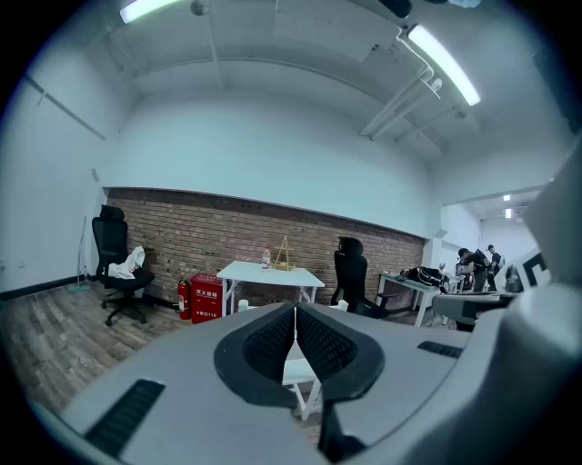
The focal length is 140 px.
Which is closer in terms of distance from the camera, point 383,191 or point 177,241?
point 177,241

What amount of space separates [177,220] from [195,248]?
39.5 cm

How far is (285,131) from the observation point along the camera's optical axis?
1.43 m

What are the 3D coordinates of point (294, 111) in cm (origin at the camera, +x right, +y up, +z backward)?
(1.7, 161.9, -144.7)

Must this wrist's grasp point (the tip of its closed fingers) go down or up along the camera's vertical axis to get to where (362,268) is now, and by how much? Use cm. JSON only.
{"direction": "down", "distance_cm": 23.1}

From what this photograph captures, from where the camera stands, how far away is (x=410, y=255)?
197.7 cm

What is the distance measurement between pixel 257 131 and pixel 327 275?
193.8 centimetres

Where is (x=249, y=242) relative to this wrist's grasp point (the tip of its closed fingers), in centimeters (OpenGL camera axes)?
(-48.3, -4.0, -136.0)

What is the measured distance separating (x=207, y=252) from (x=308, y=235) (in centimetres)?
116.4

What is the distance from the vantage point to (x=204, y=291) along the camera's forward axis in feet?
3.85

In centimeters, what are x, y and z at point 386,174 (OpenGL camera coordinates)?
(139.9, 89.1, -172.3)

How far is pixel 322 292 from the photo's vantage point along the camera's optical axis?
1.62 meters

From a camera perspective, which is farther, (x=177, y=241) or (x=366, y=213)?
(x=366, y=213)

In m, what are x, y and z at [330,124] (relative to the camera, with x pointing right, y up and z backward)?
(0.512, 1.497, -1.548)

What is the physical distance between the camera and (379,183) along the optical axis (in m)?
1.69

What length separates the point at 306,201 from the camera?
1.47 meters

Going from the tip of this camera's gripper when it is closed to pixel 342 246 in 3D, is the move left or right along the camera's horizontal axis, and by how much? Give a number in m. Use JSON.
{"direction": "right", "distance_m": 0.469}

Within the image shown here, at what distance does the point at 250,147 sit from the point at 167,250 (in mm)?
1514

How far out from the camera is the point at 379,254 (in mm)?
1818

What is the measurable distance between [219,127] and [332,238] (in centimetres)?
193.1

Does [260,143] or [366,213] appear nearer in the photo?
[260,143]

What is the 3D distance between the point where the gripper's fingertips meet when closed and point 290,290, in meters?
1.56

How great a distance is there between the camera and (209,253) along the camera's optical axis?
1375mm

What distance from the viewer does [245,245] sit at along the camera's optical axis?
1461mm

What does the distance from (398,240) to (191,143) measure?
319.5 cm
